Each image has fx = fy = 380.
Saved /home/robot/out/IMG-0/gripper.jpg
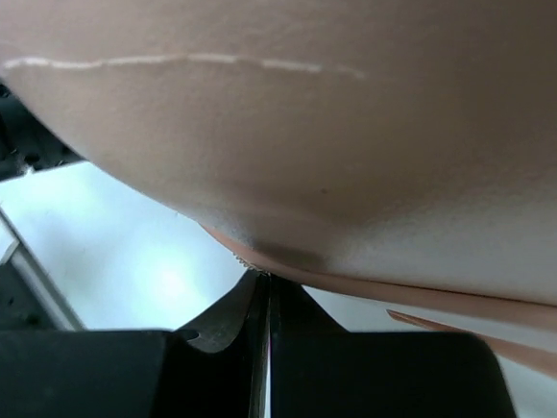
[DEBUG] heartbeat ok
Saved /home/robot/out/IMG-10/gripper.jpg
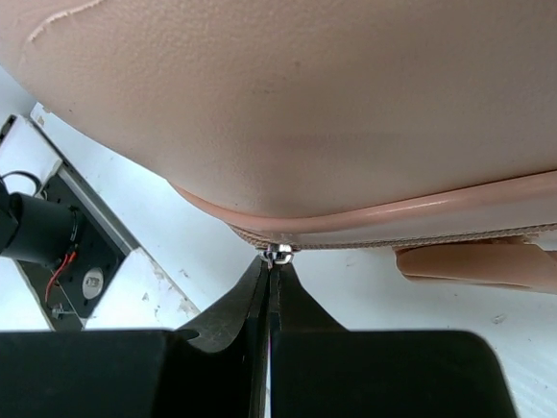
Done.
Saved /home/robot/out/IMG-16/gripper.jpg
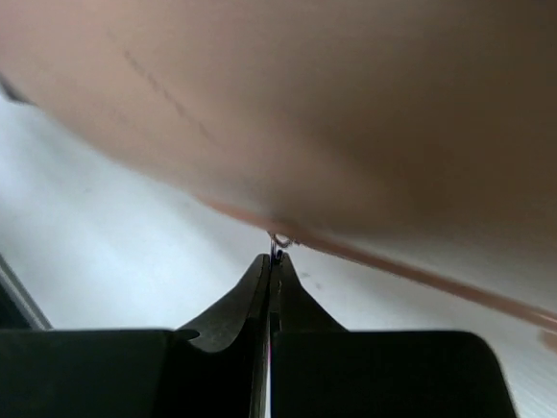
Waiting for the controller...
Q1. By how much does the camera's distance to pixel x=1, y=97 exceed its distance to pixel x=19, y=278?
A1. My estimate is 0.06 meters.

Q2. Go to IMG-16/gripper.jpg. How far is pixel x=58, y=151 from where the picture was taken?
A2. Pixel x=58, y=151 sits about 0.37 meters away.

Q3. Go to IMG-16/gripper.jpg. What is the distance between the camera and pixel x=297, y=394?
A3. The depth is 0.03 meters.

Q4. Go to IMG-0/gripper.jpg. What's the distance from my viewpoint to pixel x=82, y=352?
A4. Estimated at 0.03 meters.

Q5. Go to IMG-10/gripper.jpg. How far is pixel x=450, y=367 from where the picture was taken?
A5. Roughly 0.03 meters.

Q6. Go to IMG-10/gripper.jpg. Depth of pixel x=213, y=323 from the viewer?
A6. I'd say 0.08 meters.

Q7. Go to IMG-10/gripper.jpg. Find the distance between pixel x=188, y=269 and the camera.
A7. 0.31 meters or so.

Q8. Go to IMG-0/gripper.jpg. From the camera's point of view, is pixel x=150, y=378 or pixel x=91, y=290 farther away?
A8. Pixel x=91, y=290 is further.

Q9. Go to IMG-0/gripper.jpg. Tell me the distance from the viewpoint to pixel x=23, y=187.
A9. Its depth is about 0.42 meters.

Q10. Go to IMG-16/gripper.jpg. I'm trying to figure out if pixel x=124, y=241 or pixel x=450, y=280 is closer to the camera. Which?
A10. Going with pixel x=450, y=280.

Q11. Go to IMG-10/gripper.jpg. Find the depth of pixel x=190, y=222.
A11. Depth: 0.32 meters.

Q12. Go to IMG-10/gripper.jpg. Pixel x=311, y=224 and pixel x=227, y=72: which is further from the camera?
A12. Pixel x=311, y=224 is further.

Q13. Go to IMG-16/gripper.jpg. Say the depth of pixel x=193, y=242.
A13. 0.29 meters or so.

